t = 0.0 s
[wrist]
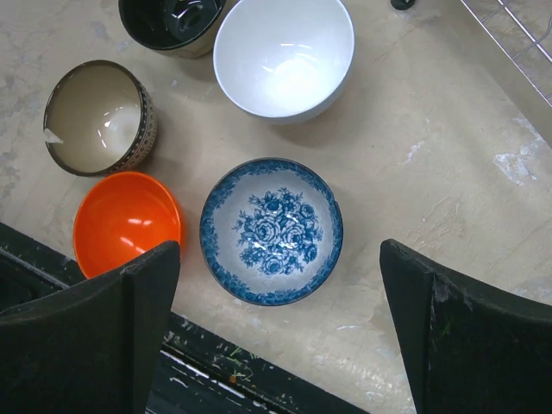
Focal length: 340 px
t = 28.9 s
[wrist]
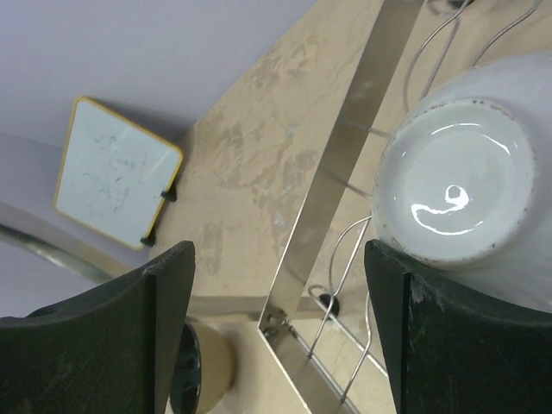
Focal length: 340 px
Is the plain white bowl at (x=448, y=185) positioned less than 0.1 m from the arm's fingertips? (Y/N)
Y
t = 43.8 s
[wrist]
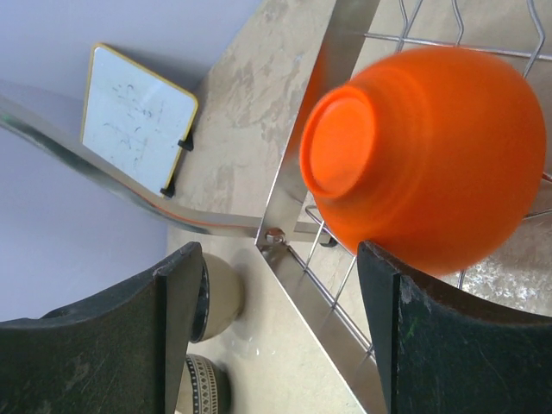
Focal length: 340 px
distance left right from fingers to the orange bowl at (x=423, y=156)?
Right 0.050 m
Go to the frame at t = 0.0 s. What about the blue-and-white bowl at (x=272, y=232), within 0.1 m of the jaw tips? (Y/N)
N
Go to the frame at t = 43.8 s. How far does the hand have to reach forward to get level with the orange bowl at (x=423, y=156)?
0.005 m
